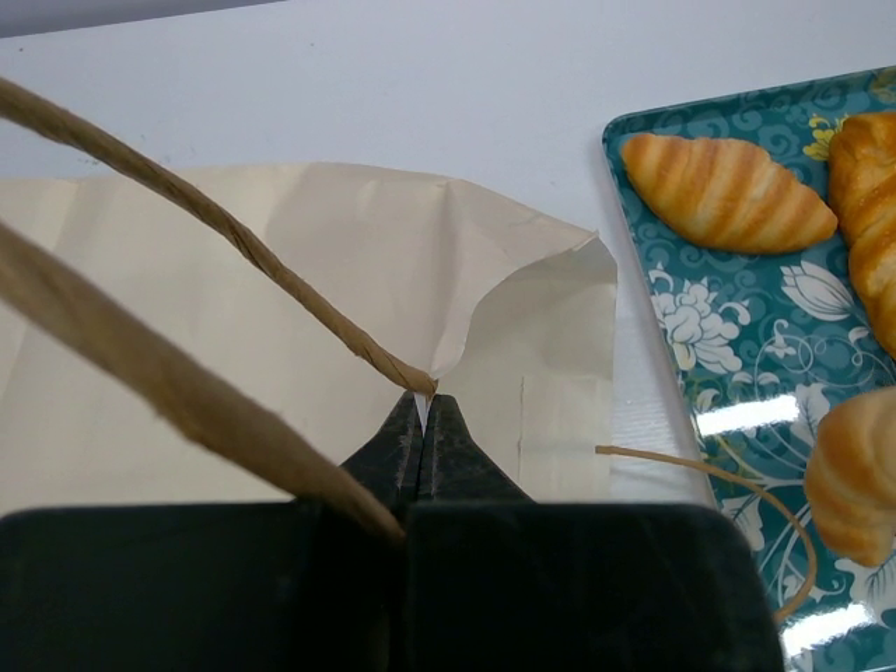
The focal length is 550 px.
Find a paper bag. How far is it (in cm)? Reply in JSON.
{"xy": [542, 405], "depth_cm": 31.0}
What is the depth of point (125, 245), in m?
0.363
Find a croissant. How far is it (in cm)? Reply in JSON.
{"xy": [717, 189], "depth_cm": 33.6}
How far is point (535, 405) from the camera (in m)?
0.310
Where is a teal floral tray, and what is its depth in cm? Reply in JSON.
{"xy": [770, 342], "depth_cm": 34.8}
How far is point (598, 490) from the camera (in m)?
0.311
